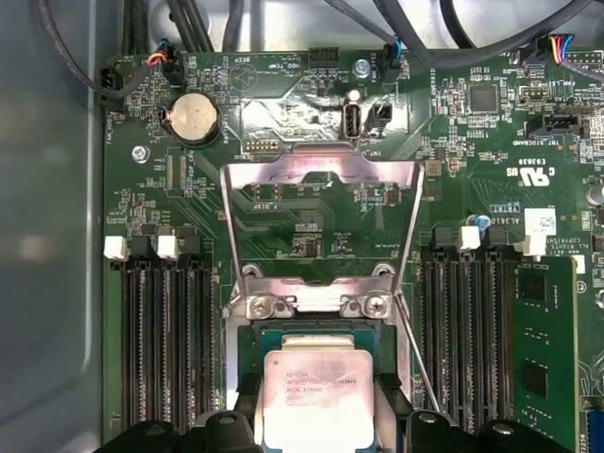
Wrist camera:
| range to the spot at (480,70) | 6.8 in |
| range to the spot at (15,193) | 4.7 in |
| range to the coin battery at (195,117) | 6.4 in |
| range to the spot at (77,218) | 6.0 in |
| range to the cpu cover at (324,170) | 6.5 in |
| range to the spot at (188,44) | 7.2 in |
